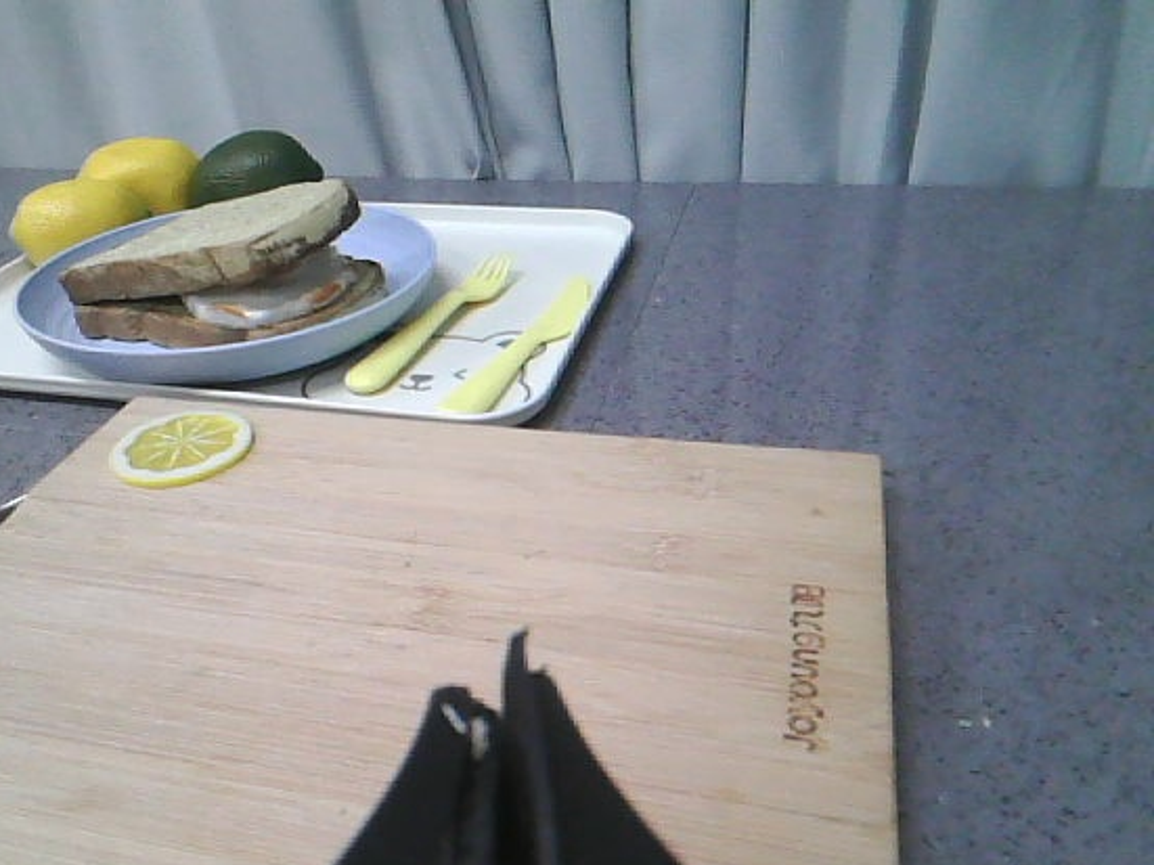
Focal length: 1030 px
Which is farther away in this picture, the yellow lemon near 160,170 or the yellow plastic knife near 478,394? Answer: the yellow lemon
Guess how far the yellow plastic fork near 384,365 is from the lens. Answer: ~0.507 metres
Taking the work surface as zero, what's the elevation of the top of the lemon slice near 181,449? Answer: ~0.020 metres
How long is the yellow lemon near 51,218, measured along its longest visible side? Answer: ~0.073 metres
